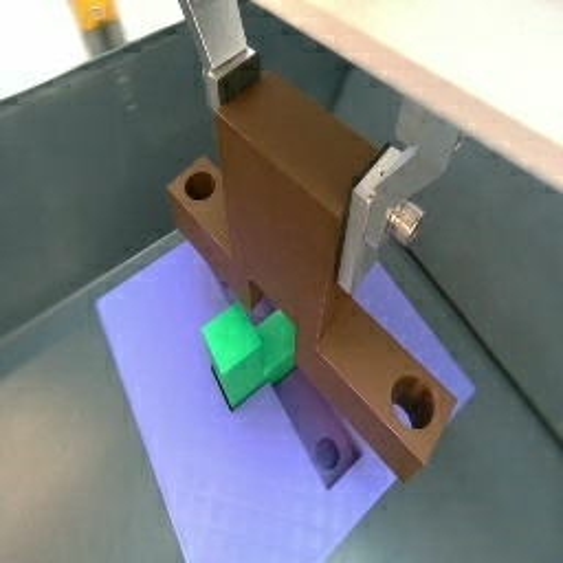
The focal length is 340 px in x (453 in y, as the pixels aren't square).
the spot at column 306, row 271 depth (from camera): 139 mm
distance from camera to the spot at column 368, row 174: 108 mm
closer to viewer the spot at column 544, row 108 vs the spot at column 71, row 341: the spot at column 544, row 108
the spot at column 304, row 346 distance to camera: 177 mm
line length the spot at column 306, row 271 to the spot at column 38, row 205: 291 mm
